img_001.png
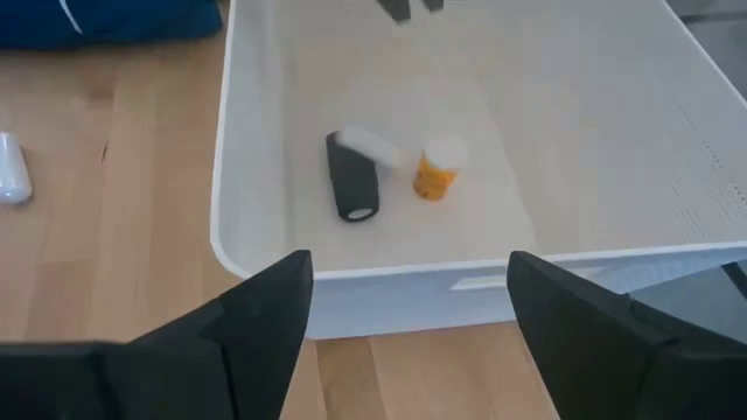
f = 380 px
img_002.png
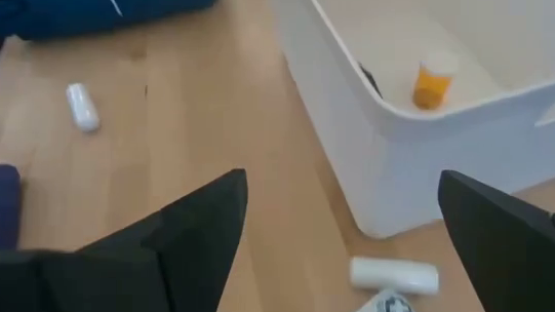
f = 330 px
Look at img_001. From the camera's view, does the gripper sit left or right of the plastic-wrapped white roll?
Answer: right
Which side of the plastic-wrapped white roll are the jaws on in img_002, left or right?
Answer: left
